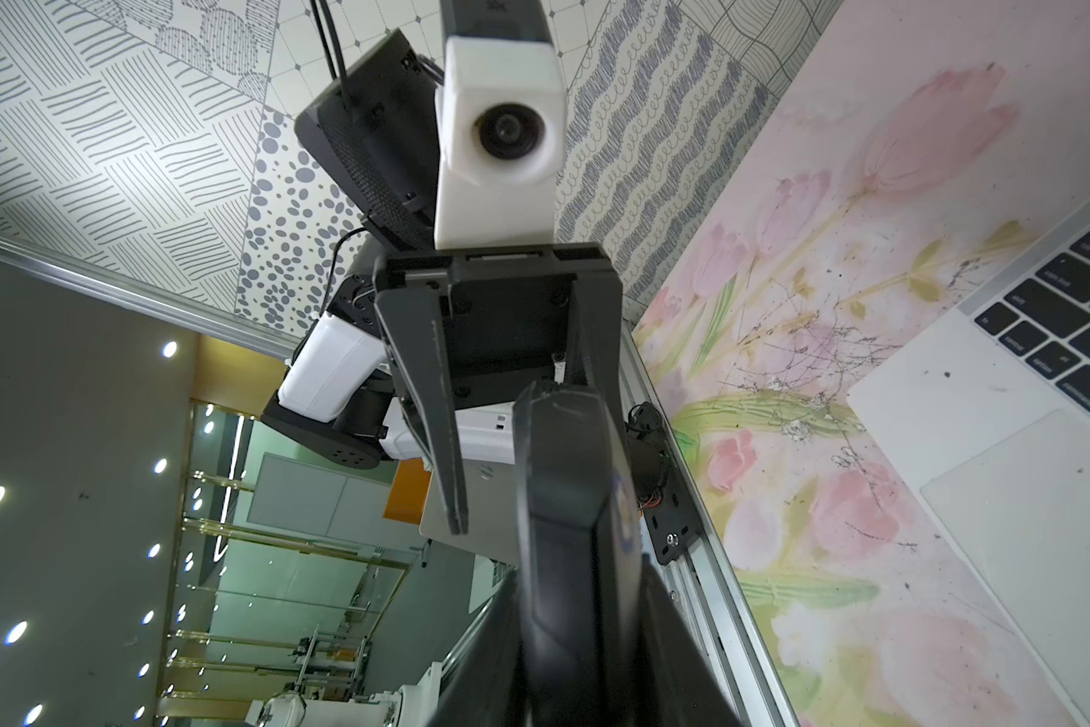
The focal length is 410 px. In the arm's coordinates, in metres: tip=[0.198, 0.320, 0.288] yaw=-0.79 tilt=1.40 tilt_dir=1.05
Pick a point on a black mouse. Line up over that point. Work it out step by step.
Black mouse: at (567, 567)
Spot straight below the gripper: (1057, 704)
Gap right in the image: about 0.032 m, after correcting for the viewing angle (in raw pixels, the point is left of the landing spot)
Gap up in the image: about -0.010 m, after correcting for the viewing angle (in raw pixels, the point is above the landing spot)
Image right, in the arm's axes = (cos(yaw), sin(yaw)) = (cos(-0.79), sin(-0.79)) = (0.704, -0.710)
Image up, in the arm's axes = (-sin(yaw), cos(yaw)) = (0.710, 0.704)
Move = gap right * image right + gap up * image up = 0.032 * (0.704, -0.710) + (-0.010) * (0.710, 0.704) = (0.015, -0.030) m
Target = tip + move = (0.198, 0.320) + (0.015, -0.030) = (0.213, 0.290) m
Length of the move = sqrt(0.015^2 + (-0.030)^2) = 0.034 m
Lined up to begin with (within 0.02 m)? 0.034 >= 0.02, so no
